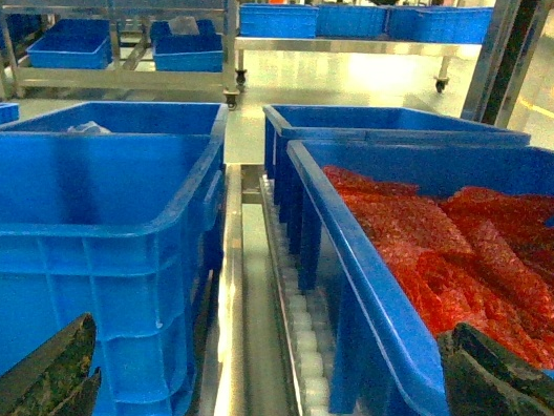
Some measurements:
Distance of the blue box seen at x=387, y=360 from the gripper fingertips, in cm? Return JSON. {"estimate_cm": 10.5}
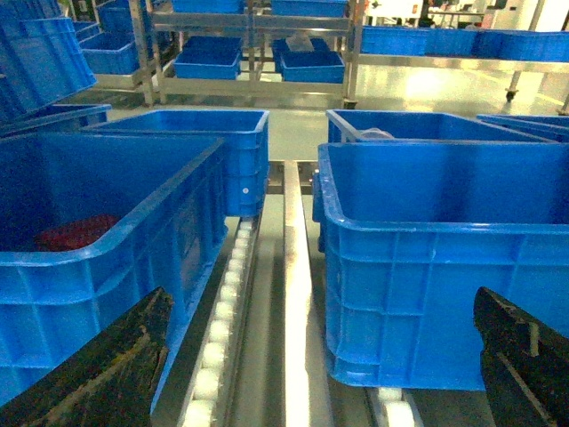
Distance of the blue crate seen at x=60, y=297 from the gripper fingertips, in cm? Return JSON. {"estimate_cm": 18.1}
